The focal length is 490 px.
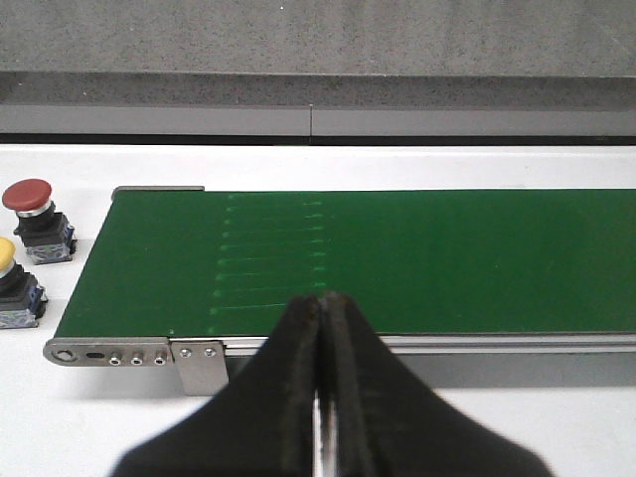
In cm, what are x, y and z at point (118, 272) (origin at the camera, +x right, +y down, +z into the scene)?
(-14.0, 3.9, 34.4)

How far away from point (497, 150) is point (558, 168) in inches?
2.76

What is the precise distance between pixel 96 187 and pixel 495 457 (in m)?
0.521

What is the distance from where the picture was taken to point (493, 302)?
0.335m

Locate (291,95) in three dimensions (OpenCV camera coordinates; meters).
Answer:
(-0.030, -0.136, 0.549)

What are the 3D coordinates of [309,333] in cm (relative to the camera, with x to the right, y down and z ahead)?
(-0.2, 2.4, 9.9)

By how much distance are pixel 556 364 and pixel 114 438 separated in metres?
0.329

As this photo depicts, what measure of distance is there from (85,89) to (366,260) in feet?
1.225

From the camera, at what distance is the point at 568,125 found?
0.611 meters

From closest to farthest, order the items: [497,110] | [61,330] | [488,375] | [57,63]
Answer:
1. [61,330]
2. [488,375]
3. [57,63]
4. [497,110]

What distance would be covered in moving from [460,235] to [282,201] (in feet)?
0.476

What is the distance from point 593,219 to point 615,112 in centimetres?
27.9

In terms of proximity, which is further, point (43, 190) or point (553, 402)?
point (43, 190)

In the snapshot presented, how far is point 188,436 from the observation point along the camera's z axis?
6.4 cm

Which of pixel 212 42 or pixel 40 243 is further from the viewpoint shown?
pixel 212 42

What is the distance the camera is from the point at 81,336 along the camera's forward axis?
0.305 meters

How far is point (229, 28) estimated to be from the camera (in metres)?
0.568

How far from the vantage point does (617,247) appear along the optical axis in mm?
379

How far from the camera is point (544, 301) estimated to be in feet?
1.107

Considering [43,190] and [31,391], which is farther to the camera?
[43,190]

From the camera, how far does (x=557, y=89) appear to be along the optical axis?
1.875ft

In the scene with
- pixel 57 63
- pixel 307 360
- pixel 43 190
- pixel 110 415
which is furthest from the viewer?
pixel 57 63

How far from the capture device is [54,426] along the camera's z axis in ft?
1.090
